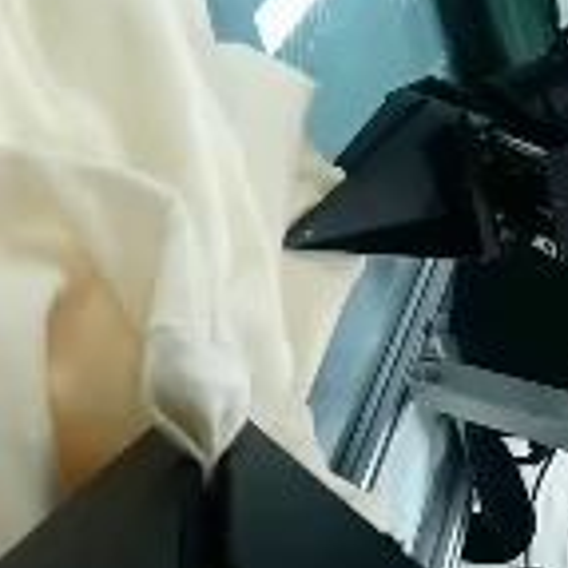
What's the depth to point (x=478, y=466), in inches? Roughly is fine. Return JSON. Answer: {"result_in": 25}
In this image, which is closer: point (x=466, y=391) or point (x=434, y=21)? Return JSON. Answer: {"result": "point (x=466, y=391)"}
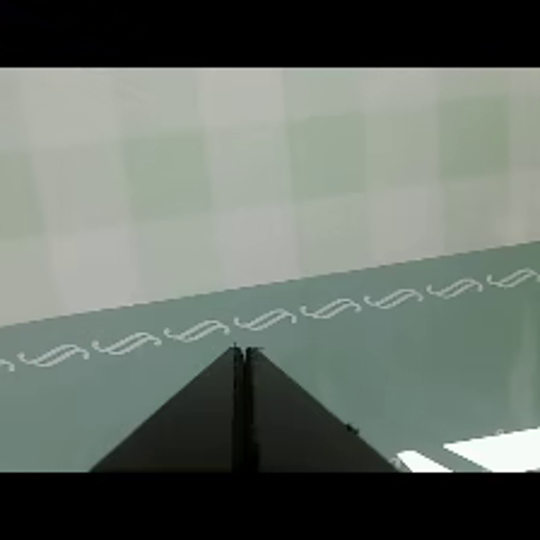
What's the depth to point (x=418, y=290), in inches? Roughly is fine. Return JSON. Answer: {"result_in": 12}
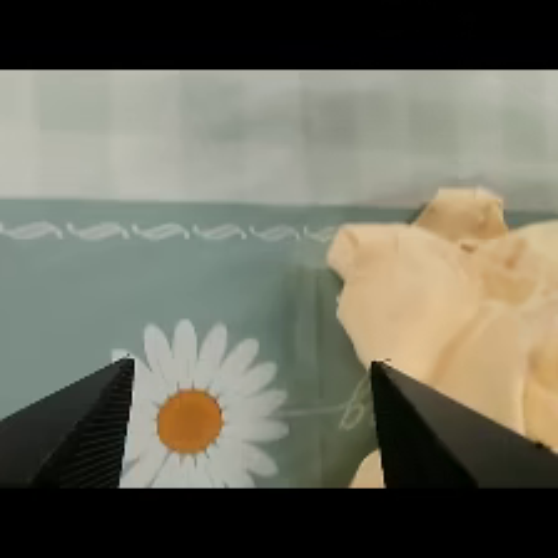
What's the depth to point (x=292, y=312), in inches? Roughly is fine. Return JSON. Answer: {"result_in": 14}
